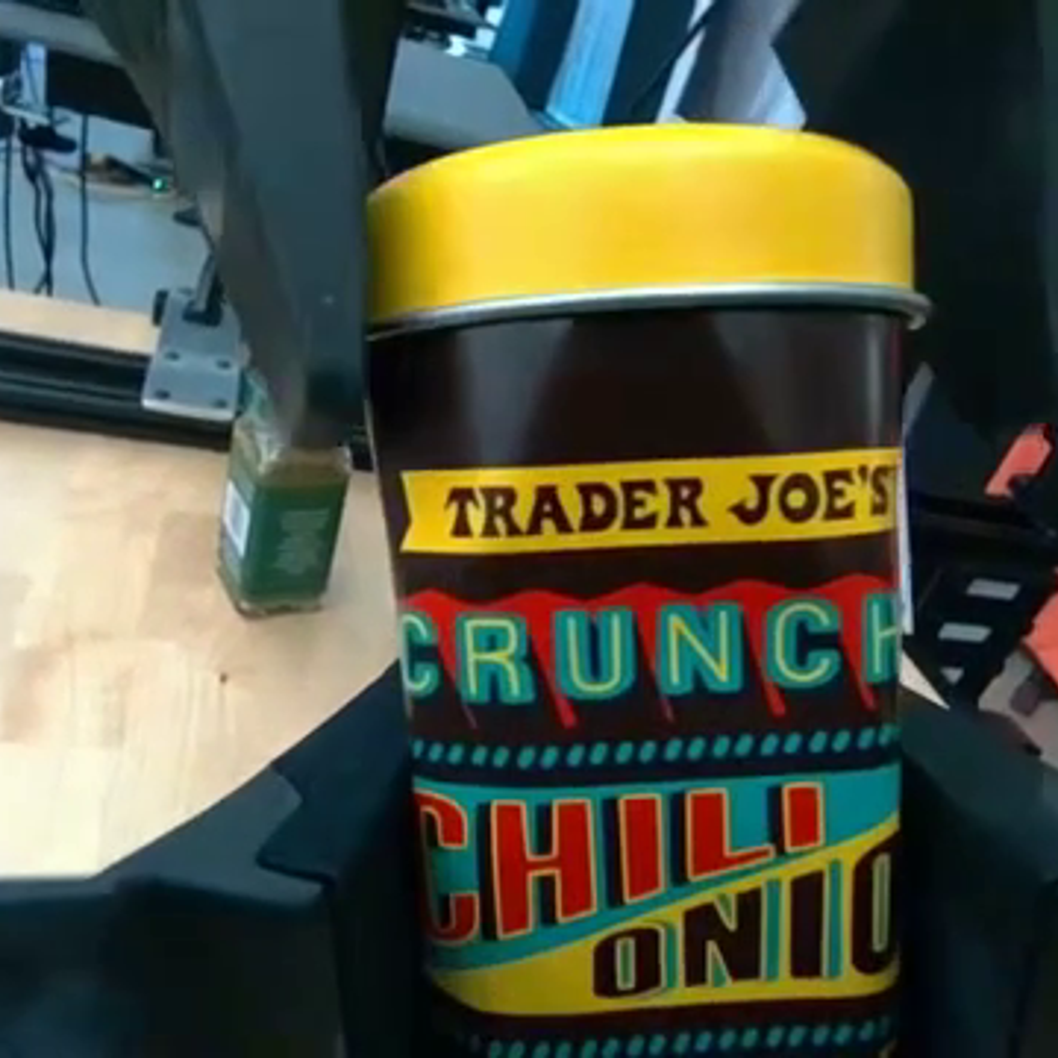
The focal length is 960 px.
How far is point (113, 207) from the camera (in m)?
3.231
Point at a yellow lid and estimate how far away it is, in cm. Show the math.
Pixel: (639, 207)
Endpoints: (641, 128), (645, 289)
Size in the image = sqrt((645 - 641)^2 + (289 - 128)^2) = 161 px
True size: about 1.1 cm
Depth = focal length * true size / size in the image = 960 * 1.1 / 161 = 6.6 cm
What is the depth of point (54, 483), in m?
0.471
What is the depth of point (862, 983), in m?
0.073
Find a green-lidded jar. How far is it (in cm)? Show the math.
Pixel: (286, 480)
Endpoints: (225, 491), (341, 511)
Size in the image = sqrt((341 - 225)^2 + (511 - 491)^2) = 118 px
True size: about 5.2 cm
Depth = focal length * true size / size in the image = 960 * 5.2 / 118 = 42.3 cm
